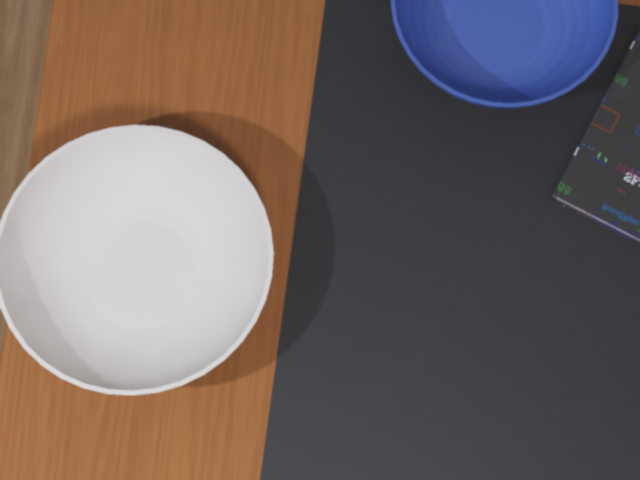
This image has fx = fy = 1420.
Q1. Depth of the bowl at (134, 260) from the viewer, in inches?
A1. 40.4

Q2. What is the direct line distance between point (129, 71) and the bowl at (134, 260), in inches?
A2. 5.9

Q3. In this image, is point (129, 71) over 90 inches away from the camera?
A3. no

Q4. Can you tell how far point (395, 129) is from the camera, in inches?
A4. 41.7

